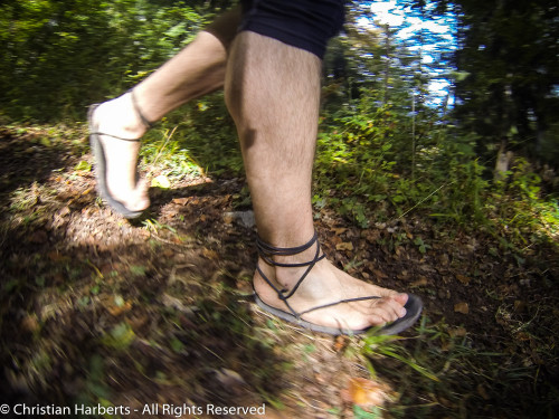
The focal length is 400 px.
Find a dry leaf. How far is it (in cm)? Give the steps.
Pixel: (365, 392)
Edges: (343, 391), (386, 394)
Size in pixels = sqrt((386 - 343)^2 + (394 - 391)^2) = 43 px
Actual size: about 5.8 cm
Depth = focal length * actual size / size in pixels = 400 * 5.8 / 43 = 54.0 cm
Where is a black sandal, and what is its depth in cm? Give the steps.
Pixel: (310, 265)
Edges: (256, 267), (410, 325)
Size in pixels = sqrt((410 - 256)^2 + (325 - 267)^2) = 165 px
Actual size: about 26.4 cm
Depth = focal length * actual size / size in pixels = 400 * 26.4 / 165 = 64.0 cm
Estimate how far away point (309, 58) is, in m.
0.533
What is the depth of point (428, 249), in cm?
87.5
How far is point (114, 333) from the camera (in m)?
0.522
